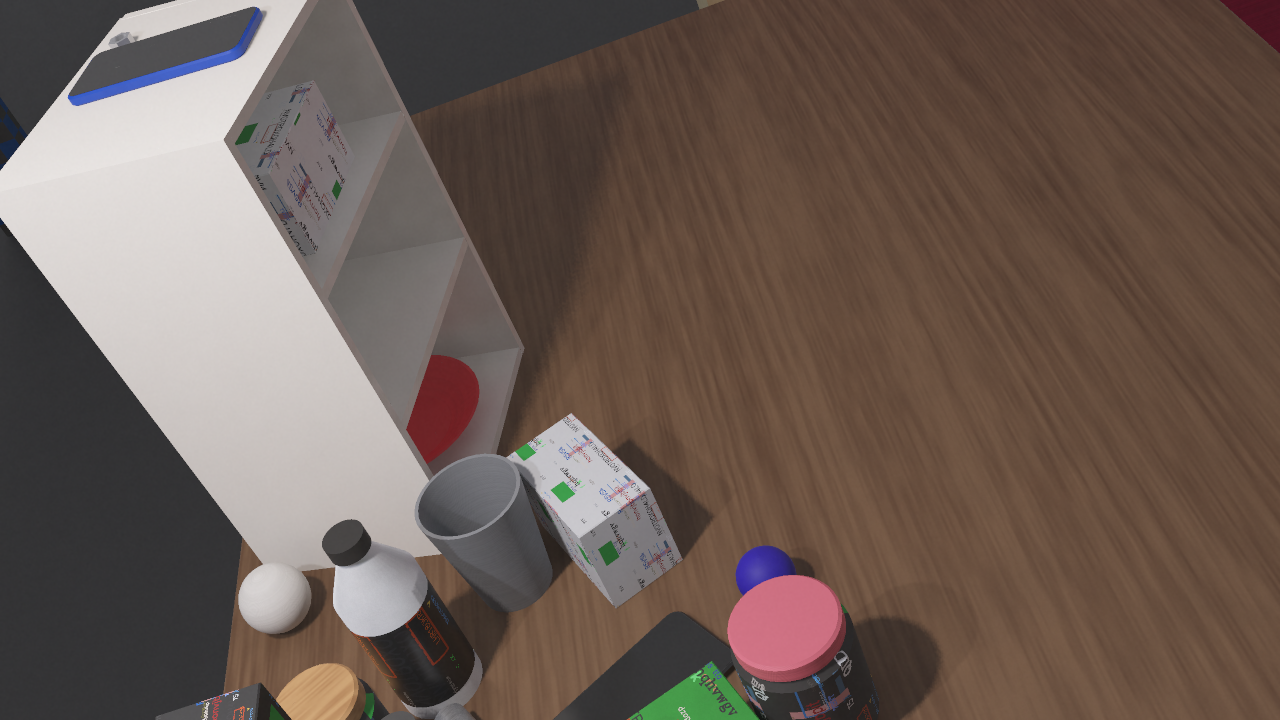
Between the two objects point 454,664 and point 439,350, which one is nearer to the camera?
point 454,664

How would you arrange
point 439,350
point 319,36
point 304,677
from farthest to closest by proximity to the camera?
point 439,350, point 319,36, point 304,677

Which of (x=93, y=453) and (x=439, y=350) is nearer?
(x=439, y=350)

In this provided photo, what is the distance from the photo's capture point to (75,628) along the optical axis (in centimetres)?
231.2

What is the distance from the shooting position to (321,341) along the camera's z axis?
3.216ft

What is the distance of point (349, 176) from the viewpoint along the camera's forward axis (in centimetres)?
106.9

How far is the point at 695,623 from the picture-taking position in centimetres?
98.3

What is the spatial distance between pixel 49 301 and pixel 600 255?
2257 millimetres

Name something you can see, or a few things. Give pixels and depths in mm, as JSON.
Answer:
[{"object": "bottle", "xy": [400, 621], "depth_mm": 939}, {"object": "nut", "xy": [121, 40], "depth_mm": 1037}]

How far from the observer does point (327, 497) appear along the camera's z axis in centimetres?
109.7

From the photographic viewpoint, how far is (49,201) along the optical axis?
3.022 ft

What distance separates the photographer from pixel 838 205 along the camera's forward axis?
1310 mm

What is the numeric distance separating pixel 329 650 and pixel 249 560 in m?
0.155

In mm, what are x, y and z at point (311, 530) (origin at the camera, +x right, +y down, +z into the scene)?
(-268, 139, 1128)

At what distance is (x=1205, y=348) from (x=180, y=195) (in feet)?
2.430

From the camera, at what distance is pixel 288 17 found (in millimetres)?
989

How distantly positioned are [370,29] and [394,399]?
2.921 metres

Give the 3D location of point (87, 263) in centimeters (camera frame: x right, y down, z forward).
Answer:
(-38.1, -6.7, 95.5)
